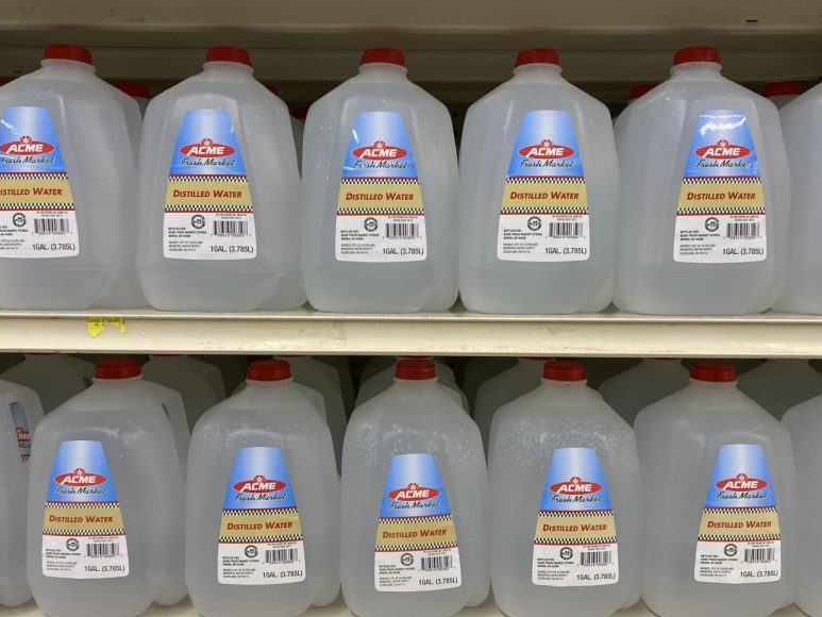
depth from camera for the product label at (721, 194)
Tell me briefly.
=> The product label at (721, 194) has a depth from the camera of 785 mm.
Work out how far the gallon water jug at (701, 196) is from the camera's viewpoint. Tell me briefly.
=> The gallon water jug at (701, 196) has a depth from the camera of 788 mm.
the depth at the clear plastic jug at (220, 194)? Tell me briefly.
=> The clear plastic jug at (220, 194) appears at a camera distance of 790 mm.
